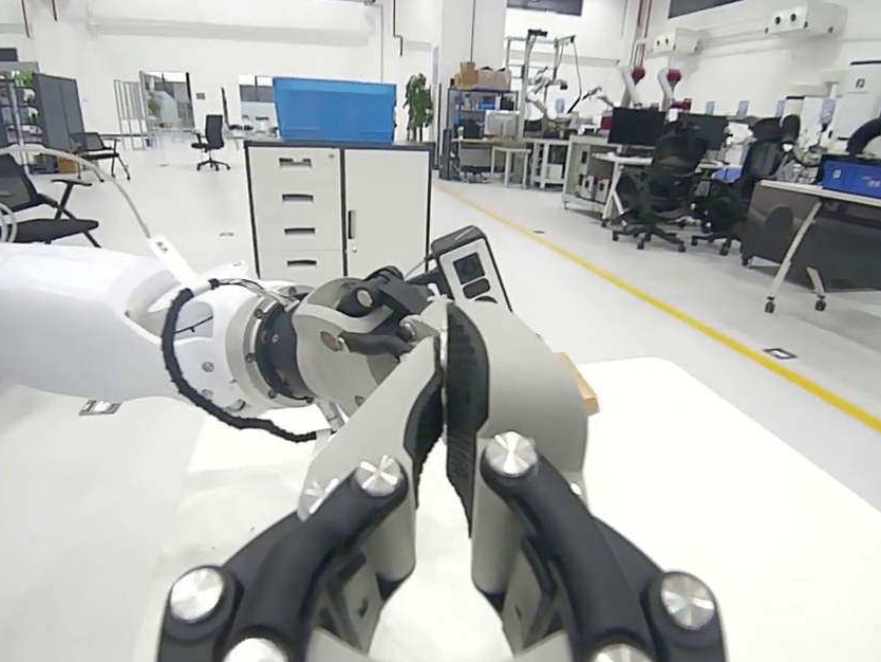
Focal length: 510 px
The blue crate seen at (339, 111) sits 2.0 m from the camera.
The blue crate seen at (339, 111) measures 0.2 m across.
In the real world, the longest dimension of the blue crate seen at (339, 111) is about 0.5 m.
